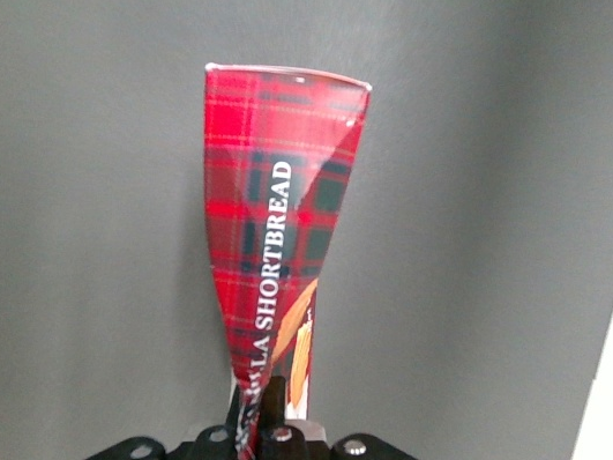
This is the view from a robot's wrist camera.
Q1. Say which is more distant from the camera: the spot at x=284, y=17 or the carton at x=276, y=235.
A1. The spot at x=284, y=17 is further.

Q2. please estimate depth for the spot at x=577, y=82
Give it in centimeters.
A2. Estimated at 31.0 cm.

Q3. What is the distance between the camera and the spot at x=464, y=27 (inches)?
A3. 11.7 in or so.

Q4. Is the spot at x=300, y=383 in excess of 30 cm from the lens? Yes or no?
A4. No.

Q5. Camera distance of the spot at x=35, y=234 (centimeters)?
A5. 28.0 cm from the camera.

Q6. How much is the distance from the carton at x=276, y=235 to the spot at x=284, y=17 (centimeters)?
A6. Estimated: 21.9 cm.

